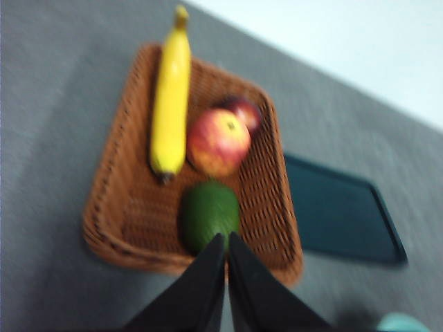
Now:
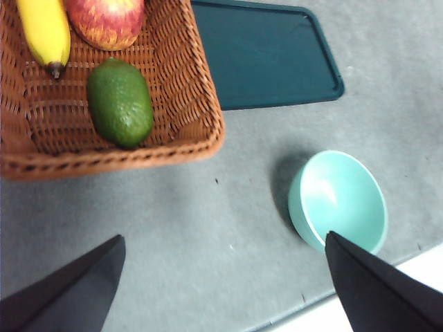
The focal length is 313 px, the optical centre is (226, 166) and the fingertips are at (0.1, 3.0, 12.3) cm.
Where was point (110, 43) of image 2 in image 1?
[213, 170]
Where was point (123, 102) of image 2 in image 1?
[218, 213]
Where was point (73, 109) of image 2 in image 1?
[164, 215]
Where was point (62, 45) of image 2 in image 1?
[178, 158]
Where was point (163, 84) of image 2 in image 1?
[244, 212]
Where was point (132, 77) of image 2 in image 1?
[230, 195]
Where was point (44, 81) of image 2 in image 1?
[149, 186]
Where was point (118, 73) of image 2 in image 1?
[219, 189]
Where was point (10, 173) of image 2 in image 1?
[109, 252]
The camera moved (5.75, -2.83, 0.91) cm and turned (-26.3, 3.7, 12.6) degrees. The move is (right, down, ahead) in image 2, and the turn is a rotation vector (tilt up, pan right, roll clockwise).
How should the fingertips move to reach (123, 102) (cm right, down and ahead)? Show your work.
In image 1: (218, 213)
Lens distortion: small
Corrected for the turn = (218, 213) rotated by (26.3, -3.7, -12.6) degrees = (191, 70)
Disparity in x = 191 - 123 = 68 px
Pixels from centre = 191 - 226 = -35 px
Depth = (focal length * move right - pixels from centre * move ahead) / disparity = (313 * 5.75 - (-35) * 0.91) / 68 = (1799.75 - (-31.85)) / 68 = 1831.6 / 68 = 26.9 cm
Right of the camera = (x - centre x) * depth / focal length = (123 - 226) * 26.9 / 313 = -8.9 cm
Down from the camera = (y - centre y) * depth / focal length = (102 - 166) * 26.9 / 313 = -5.5 cm
From the fingertips = (right, down, depth) - fingertips = (-8.9, -5.5, 26.9) - (0.1, 3.0, 12.3) = (-9.0, -8.5, 14.6) cm
Between the fingers? no
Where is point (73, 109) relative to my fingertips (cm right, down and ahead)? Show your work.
In image 1: (164, 215)
Lens distortion: small
Corrected for the turn = (164, 215) rotated by (26.3, -3.7, -12.6) degrees = (137, 84)
Disparity in x = 137 - 73 = 64 px
Pixels from centre = 137 - 226 = -89 px
Depth = (focal length * move right - pixels from centre * move ahead) / disparity = (313 * 5.75 - (-89) * 0.91) / 64 = (1799.75 - (-80.99)) / 64 = 1880.74 / 64 = 29.4 cm
Right of the camera = (x - centre x) * depth / focal length = (73 - 226) * 29.4 / 313 = -14.4 cm
Down from the camera = (y - centre y) * depth / focal length = (109 - 166) * 29.4 / 313 = -5.4 cm
From the fingertips = (right, down, depth) - fingertips = (-14.4, -5.4, 29.4) - (0.1, 3.0, 12.3) = (-14.5, -8.4, 17.1) cm
Between the fingers? no
